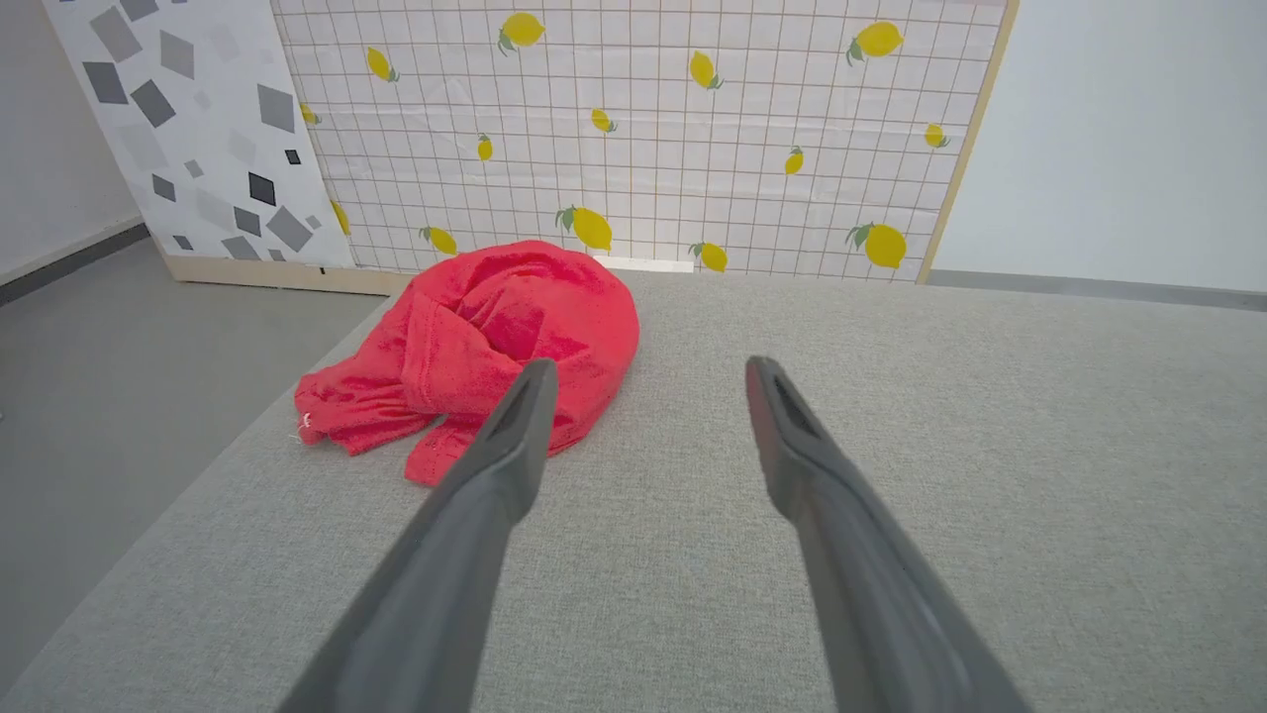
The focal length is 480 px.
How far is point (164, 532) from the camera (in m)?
0.26
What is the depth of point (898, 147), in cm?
83.6
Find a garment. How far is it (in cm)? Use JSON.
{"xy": [517, 303], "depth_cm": 29.6}
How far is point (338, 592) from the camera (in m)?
0.22
